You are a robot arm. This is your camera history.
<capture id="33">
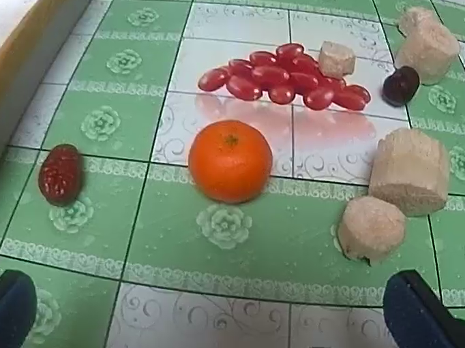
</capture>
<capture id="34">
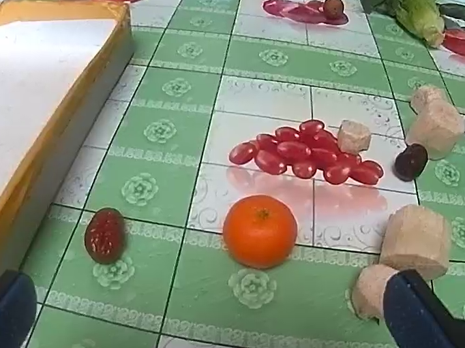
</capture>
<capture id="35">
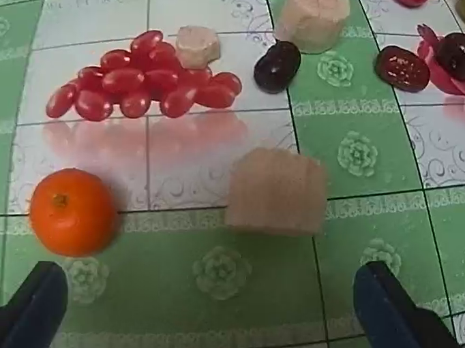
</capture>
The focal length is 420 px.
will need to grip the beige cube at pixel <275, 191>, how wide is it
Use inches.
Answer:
1.4in.
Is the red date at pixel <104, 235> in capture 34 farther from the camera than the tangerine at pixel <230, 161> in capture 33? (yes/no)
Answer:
Yes.
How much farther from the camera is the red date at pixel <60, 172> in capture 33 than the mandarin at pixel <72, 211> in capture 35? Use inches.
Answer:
1.1in.
